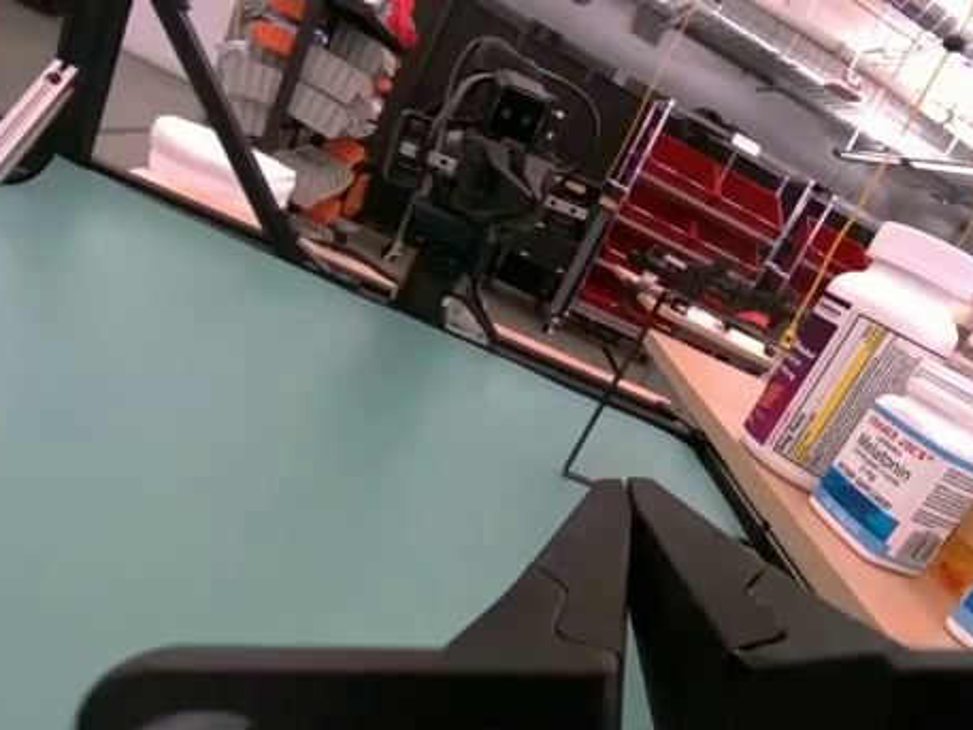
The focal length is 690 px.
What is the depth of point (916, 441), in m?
0.27
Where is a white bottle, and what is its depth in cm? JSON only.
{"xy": [914, 469], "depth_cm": 27.2}
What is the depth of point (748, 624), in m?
0.06
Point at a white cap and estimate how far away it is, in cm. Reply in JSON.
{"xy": [903, 245], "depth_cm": 31.3}
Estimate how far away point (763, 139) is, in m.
4.69
